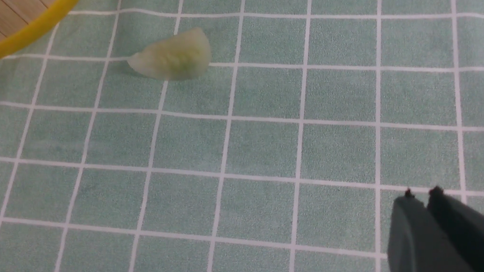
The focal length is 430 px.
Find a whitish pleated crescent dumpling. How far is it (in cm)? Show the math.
Location: (175, 59)
Edges: (163, 39), (179, 80)
Apparent size = √((179 − 163)² + (80 − 39)²) = 44 px
Actual size ≈ 3.0 cm
Depth = focal length × actual size ÷ apparent size = 430 × 3.0 ÷ 44 = 29.3 cm
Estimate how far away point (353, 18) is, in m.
0.306
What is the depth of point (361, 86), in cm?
28.8
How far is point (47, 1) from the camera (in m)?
0.326
